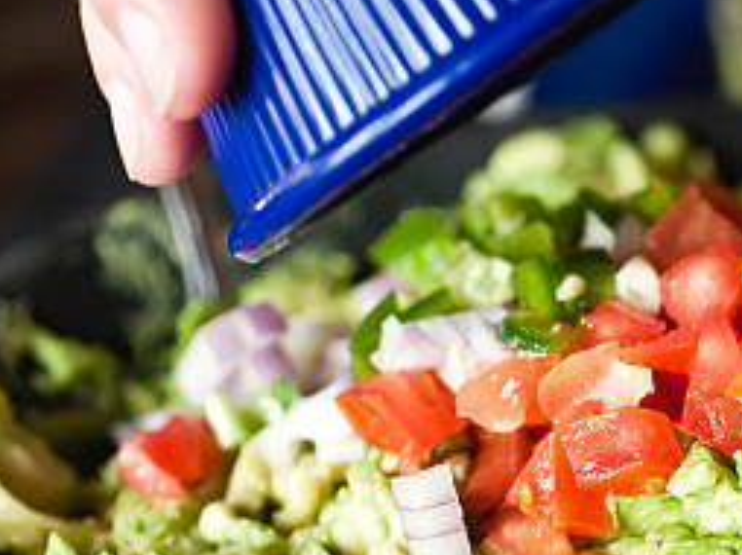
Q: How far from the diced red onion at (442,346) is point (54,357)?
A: About 0.092 metres.
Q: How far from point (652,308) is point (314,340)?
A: About 0.066 metres.
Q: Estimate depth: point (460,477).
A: About 0.399 metres.
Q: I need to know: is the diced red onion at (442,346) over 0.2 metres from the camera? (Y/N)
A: Y.
